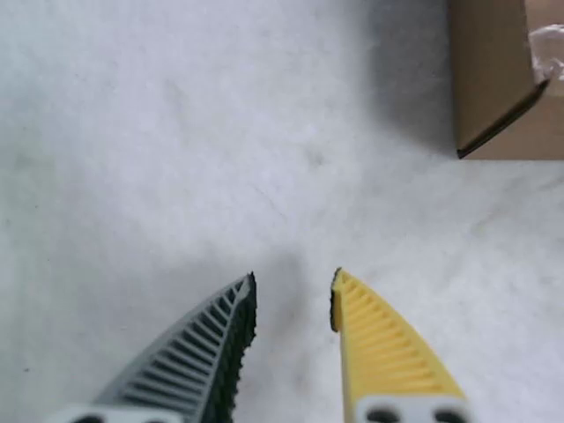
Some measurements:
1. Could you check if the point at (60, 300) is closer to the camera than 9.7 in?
yes
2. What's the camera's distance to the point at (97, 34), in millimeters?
approx. 163 mm
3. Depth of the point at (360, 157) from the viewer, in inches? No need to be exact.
approx. 6 in
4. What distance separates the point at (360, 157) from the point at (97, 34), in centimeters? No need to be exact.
approx. 12 cm
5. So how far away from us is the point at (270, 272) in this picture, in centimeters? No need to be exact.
approx. 15 cm
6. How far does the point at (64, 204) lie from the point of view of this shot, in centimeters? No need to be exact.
approx. 16 cm
